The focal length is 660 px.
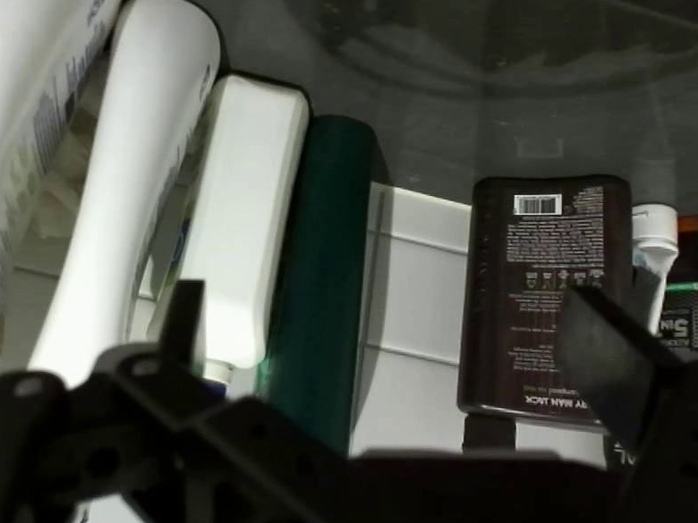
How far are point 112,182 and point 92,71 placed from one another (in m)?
0.075

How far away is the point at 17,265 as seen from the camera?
1.144 ft

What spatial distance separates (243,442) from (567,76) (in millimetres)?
259

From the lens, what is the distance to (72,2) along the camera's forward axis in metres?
0.223

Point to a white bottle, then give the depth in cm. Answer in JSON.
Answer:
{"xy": [245, 203], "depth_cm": 30.6}

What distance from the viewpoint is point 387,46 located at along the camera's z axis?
0.291m

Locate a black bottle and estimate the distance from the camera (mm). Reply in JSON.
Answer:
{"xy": [684, 311], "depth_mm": 402}

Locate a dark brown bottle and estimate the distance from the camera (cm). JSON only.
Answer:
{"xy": [532, 292], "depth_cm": 37.2}

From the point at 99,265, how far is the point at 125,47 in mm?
95

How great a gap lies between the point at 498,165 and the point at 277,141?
0.137 meters

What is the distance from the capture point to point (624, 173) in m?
0.377

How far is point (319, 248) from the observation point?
0.327 m

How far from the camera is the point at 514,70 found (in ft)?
0.978

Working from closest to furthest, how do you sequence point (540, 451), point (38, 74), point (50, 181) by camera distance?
point (38, 74) < point (50, 181) < point (540, 451)

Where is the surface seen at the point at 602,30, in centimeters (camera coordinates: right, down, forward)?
(9.8, -9.1, 26.9)

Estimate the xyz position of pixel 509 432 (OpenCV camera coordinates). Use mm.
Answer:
(84, 91, 367)

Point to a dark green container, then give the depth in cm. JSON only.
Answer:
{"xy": [326, 274], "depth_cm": 32.4}

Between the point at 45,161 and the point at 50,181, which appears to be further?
the point at 50,181

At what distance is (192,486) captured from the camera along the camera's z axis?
0.310ft

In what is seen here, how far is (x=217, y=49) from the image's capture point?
0.296m
